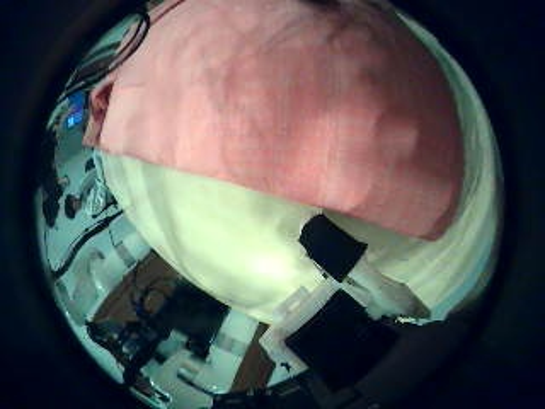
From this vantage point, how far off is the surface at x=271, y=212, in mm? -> 82 mm.
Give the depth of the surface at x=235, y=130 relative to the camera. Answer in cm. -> 6 cm.
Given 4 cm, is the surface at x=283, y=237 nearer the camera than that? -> No.
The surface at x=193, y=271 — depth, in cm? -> 22 cm.
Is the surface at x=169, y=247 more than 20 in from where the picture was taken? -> No.
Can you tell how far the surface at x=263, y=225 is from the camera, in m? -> 0.09 m.
